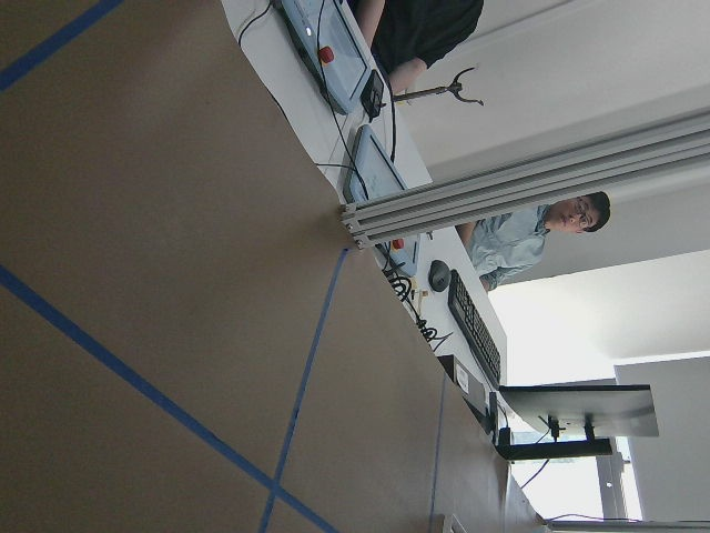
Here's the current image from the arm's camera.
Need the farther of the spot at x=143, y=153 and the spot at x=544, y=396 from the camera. The spot at x=544, y=396
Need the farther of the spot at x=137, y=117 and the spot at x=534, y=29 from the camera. The spot at x=534, y=29
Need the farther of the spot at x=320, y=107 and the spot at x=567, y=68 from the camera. The spot at x=567, y=68
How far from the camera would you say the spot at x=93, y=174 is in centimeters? 40.5 centimeters
